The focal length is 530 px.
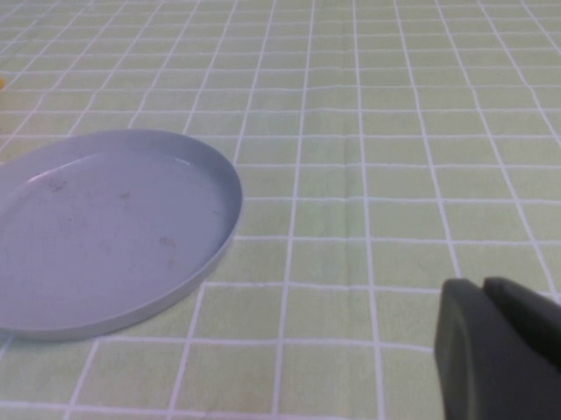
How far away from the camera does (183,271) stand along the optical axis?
1.046 ft

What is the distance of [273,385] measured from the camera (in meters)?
0.262

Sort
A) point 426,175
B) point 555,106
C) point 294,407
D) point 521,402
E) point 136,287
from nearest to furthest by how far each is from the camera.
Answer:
point 521,402, point 294,407, point 136,287, point 426,175, point 555,106

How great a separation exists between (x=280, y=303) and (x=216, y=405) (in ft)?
0.225

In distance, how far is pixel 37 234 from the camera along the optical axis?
349 mm

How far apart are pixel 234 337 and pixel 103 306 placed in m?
0.078

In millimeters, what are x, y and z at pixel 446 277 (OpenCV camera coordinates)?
(97, 33, 309)

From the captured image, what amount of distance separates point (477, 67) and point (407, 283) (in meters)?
0.287

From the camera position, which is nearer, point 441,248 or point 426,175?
point 441,248

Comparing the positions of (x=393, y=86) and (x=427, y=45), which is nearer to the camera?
(x=393, y=86)

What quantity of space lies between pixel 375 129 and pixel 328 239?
0.445 feet

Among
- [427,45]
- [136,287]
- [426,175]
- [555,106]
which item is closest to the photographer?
[136,287]

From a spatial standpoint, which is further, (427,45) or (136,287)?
(427,45)

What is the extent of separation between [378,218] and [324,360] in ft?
0.382

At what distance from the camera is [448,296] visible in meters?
0.114

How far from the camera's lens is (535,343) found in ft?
0.288

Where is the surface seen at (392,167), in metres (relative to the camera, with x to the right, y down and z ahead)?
(0.084, -0.040, 0.392)

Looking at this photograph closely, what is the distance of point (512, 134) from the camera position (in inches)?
16.36

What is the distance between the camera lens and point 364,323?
11.32 inches

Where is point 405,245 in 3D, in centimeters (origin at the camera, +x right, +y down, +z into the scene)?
(7.9, 1.5, 33.0)

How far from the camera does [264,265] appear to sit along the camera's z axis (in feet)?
1.060

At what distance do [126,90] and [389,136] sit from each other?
0.247 m

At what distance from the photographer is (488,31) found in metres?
0.559
